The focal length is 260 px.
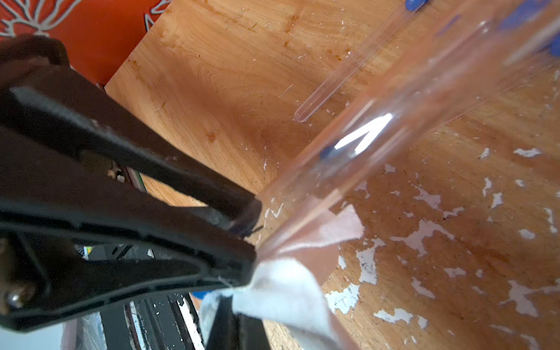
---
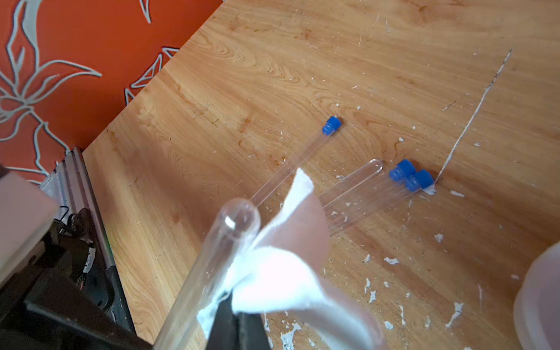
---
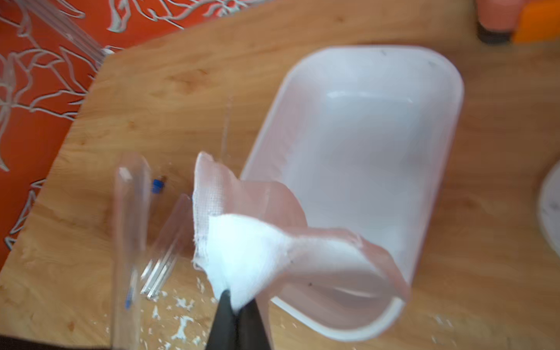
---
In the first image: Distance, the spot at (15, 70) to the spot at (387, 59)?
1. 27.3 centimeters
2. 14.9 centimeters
1
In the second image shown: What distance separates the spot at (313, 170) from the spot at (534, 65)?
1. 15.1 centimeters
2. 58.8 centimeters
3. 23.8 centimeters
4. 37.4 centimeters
3
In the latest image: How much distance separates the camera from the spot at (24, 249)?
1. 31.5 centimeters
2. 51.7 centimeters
2
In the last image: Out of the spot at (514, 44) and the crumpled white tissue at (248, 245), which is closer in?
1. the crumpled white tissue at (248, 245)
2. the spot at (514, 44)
1
